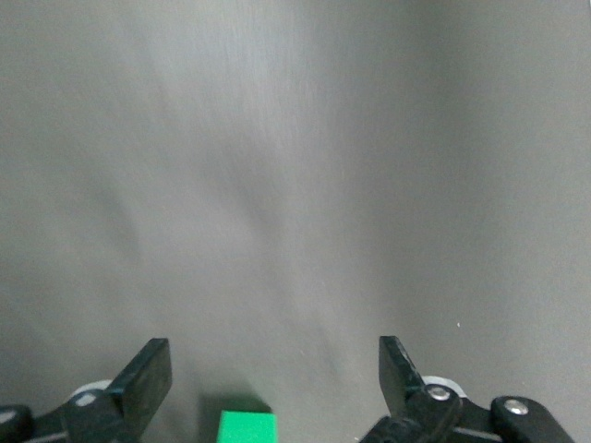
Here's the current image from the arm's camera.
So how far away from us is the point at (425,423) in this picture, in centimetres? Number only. 9
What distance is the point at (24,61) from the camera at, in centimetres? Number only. 20
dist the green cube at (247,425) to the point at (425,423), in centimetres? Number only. 18
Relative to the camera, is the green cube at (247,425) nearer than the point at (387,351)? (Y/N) N
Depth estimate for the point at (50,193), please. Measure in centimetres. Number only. 21
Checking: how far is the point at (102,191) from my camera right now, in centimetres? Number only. 21
